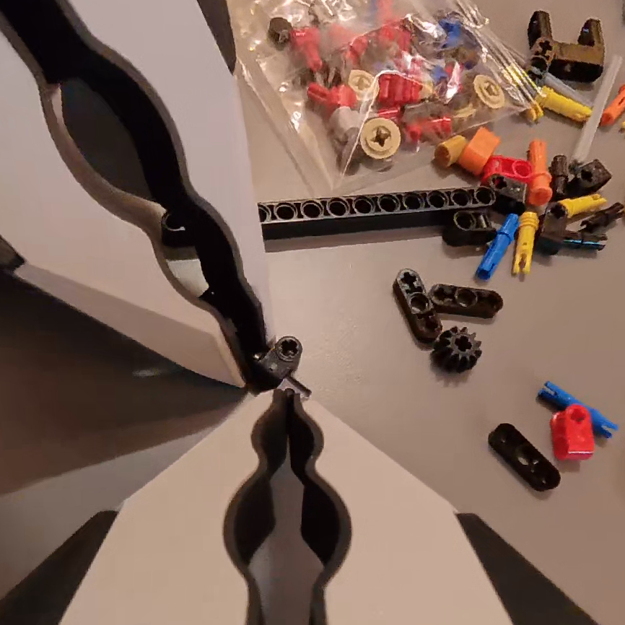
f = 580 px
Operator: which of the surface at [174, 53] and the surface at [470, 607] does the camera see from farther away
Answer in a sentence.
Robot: Of the pair the surface at [174, 53] and the surface at [470, 607], the one farther out is the surface at [174, 53].
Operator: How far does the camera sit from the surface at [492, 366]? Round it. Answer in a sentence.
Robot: The range from the camera to the surface at [492, 366] is 18 cm.
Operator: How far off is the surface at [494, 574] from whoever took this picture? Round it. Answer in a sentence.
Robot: In camera coordinates, the surface at [494, 574] has a depth of 8 cm.
